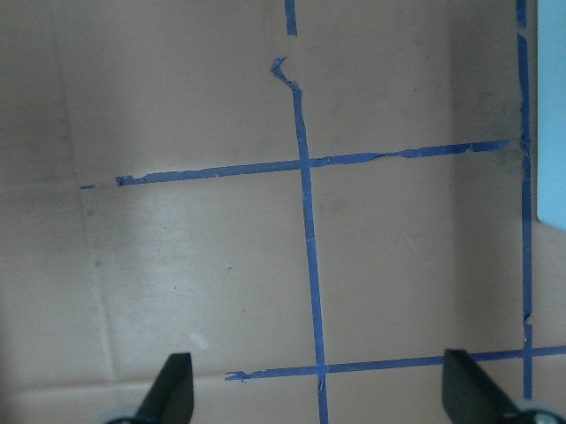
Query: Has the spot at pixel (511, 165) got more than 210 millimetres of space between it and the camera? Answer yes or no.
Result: Yes
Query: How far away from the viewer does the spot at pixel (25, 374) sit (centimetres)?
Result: The camera is 49.0 centimetres from the spot at pixel (25, 374).
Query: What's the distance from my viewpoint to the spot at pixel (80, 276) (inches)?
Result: 18.5 inches.
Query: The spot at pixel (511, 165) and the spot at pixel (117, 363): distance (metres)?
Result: About 0.505 metres, straight-line.
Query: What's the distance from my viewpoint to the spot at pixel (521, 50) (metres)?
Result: It's roughly 0.427 metres from the lens.
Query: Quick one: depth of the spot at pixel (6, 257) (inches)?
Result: 18.5 inches from the camera.
